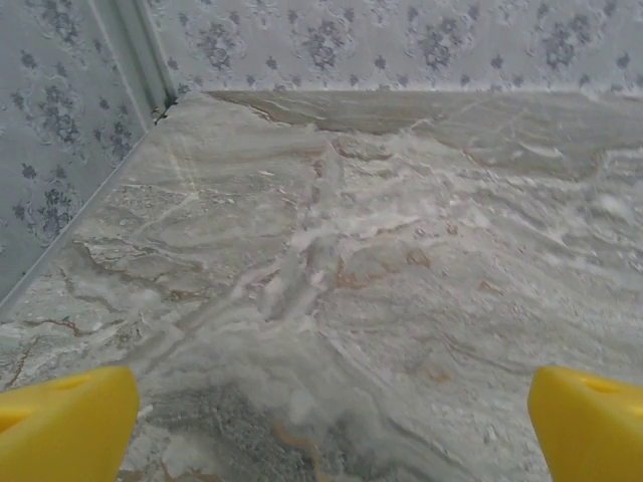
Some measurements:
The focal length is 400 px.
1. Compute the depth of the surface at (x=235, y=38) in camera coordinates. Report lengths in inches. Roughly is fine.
That's 16 in.
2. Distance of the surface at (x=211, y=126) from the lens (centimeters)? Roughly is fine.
Depth: 35 cm.
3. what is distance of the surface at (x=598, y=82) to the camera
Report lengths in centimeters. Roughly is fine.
It's about 37 cm away.
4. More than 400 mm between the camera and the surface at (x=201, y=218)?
No
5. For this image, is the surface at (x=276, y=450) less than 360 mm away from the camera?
Yes
